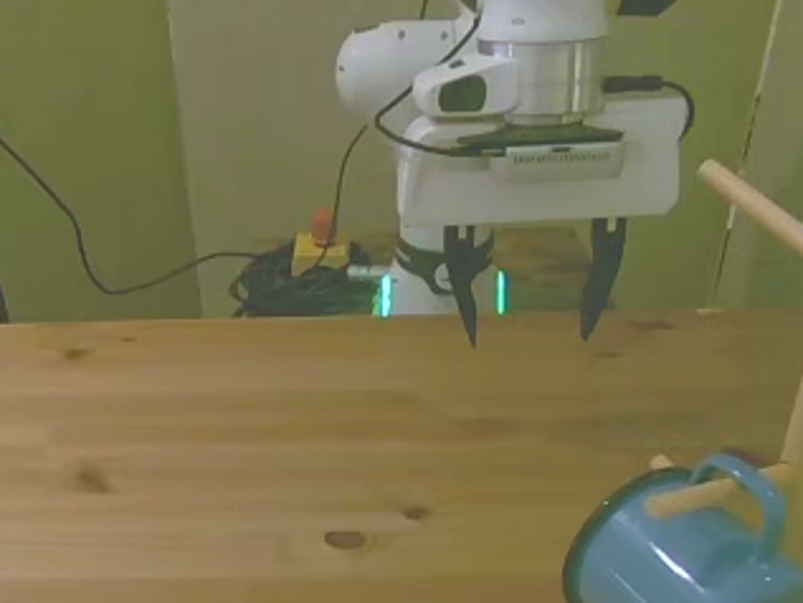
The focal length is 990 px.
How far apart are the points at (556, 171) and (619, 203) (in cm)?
5.3
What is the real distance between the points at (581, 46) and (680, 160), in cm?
11.8
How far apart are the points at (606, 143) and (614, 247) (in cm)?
7.8
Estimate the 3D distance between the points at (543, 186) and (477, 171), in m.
0.048
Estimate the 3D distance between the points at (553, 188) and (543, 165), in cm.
1.8
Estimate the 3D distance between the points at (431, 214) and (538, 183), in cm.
7.7
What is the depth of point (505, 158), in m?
0.696
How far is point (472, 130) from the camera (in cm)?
67.5
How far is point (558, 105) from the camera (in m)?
0.652
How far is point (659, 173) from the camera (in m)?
0.697
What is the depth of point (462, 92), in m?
0.660
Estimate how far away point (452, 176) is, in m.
0.699
